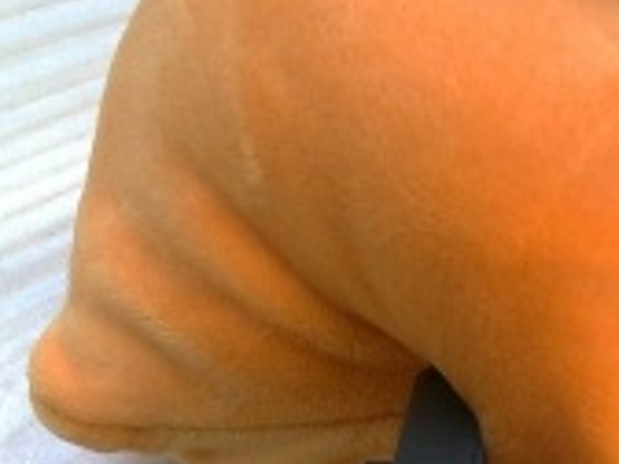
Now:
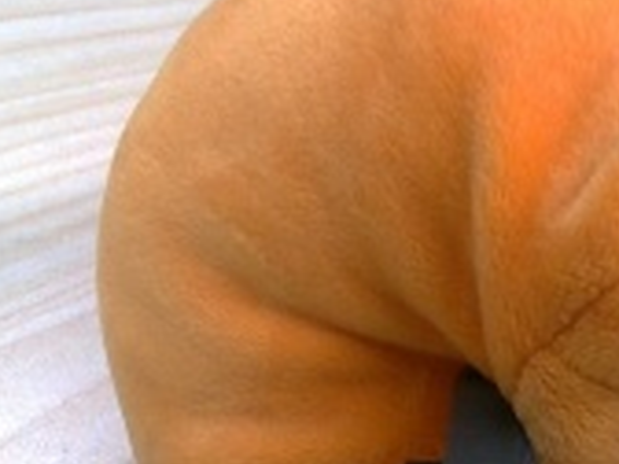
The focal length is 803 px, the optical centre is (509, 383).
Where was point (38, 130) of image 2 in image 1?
hidden
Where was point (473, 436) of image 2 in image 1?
on the gripper
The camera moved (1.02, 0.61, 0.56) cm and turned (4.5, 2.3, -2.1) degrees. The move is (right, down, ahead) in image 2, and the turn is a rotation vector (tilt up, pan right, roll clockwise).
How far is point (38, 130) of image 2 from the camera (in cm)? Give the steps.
In image 1: hidden, so can't triangulate
Estimated depth ≈ 20.0 cm
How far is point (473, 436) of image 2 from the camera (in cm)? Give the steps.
In image 1: it moves with the camera, so can't triangulate
Estimated depth ≈ 8.6 cm
